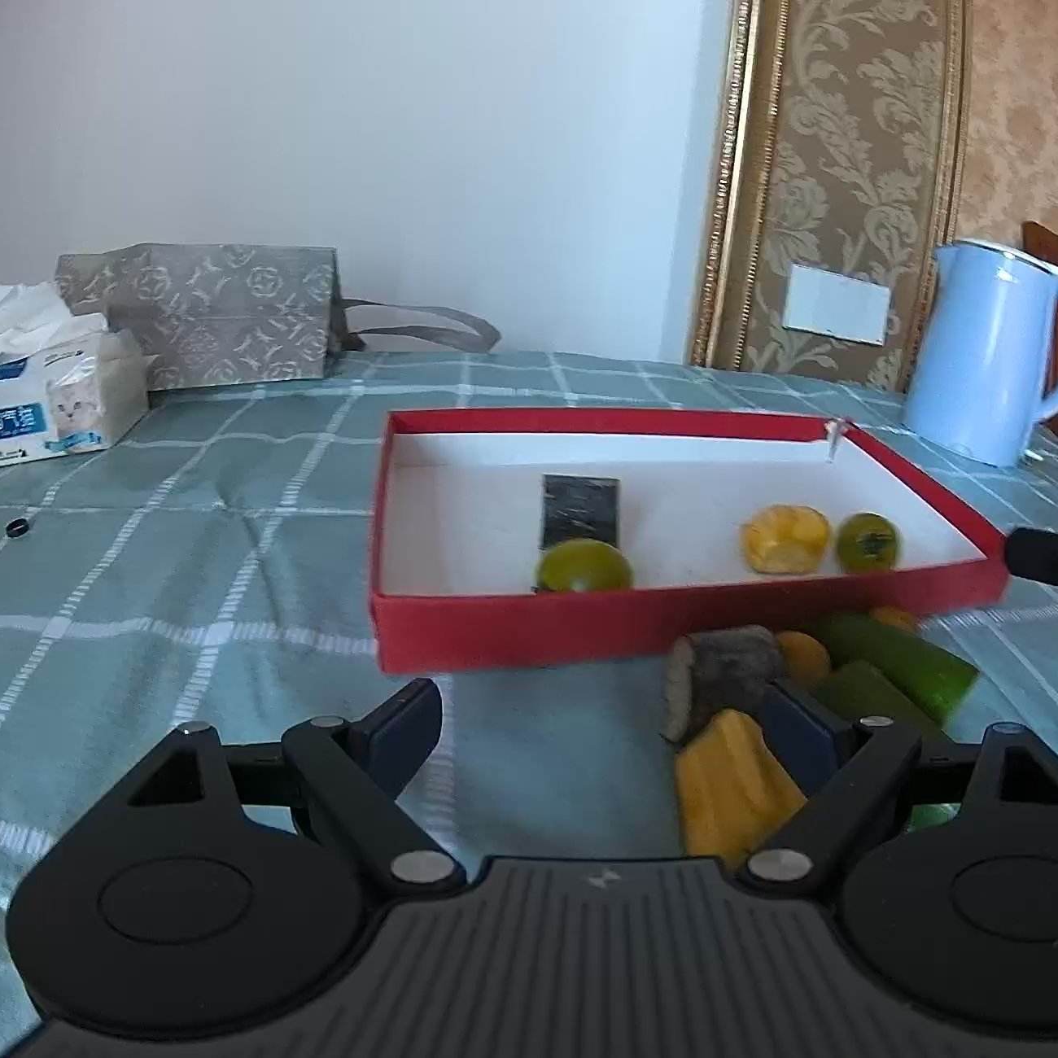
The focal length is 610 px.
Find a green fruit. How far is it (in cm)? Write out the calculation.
Pixel: (574, 563)
Edge pixels: (539, 565), (629, 565)
Apparent size = 629 − 539 = 90 px
Actual size ≈ 3.3 cm
Depth = focal length × actual size / apparent size = 610 × 3.3 / 90 = 22.4 cm
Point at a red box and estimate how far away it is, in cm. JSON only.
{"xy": [448, 608], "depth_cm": 18.9}
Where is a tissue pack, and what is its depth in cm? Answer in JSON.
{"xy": [100, 369], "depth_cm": 30.2}
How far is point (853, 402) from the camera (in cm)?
65.1
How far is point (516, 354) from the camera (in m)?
0.633
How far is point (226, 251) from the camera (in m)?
0.399
